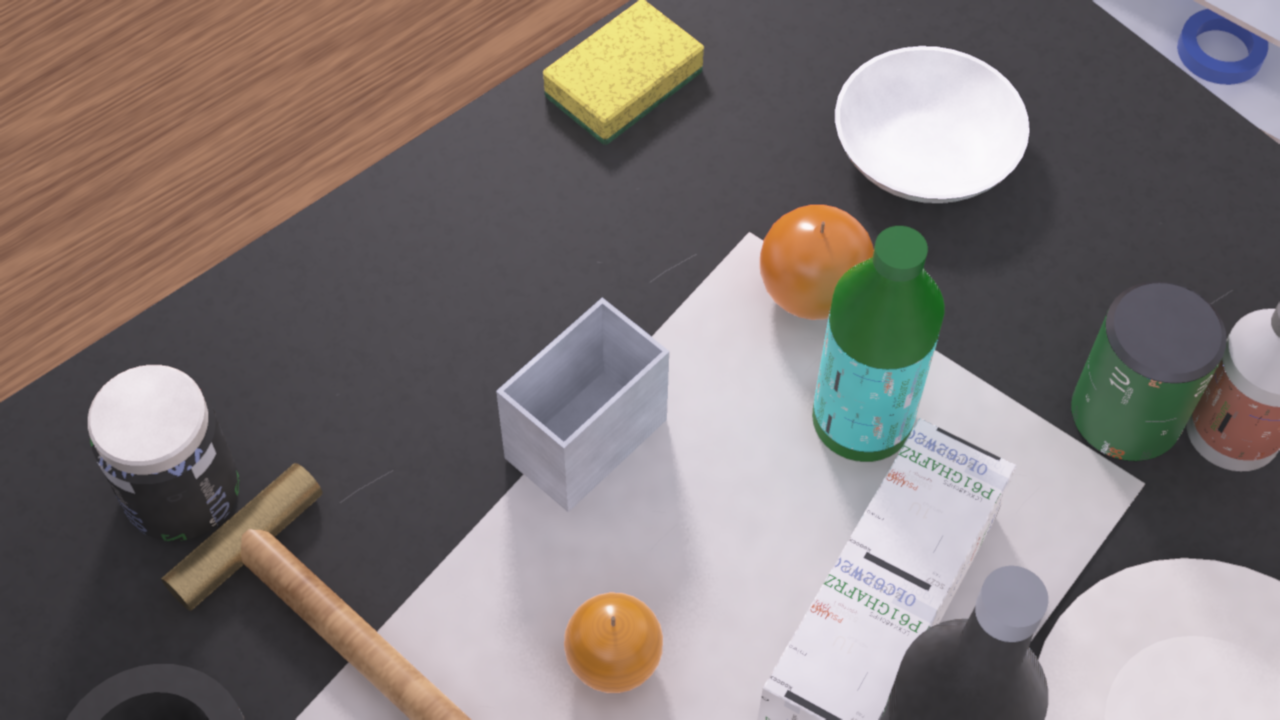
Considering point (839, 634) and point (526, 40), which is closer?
point (839, 634)

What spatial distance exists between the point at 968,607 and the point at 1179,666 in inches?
5.20

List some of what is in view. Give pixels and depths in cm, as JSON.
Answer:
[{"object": "bottle", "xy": [878, 349], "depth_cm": 106.1}, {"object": "sponge", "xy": [623, 71], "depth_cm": 131.5}]

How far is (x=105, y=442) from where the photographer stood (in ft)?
3.501

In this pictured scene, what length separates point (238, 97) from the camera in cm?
239.0

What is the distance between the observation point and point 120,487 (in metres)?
1.089

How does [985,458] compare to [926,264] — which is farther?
[926,264]

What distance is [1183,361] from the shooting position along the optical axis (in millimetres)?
1094

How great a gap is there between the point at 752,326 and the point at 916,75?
0.246m

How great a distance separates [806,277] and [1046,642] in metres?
0.279

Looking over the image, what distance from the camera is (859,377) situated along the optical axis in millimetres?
1093

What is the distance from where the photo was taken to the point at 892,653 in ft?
3.387

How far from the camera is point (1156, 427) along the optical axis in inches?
44.85

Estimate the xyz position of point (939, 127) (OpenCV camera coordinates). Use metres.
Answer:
(0.221, -0.171, 1.321)

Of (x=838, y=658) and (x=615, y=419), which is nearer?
(x=838, y=658)

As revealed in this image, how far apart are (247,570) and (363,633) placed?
3.99 inches

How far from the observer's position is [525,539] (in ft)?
3.769

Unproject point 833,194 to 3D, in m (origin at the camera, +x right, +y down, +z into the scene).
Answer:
(0.140, -0.119, 1.294)
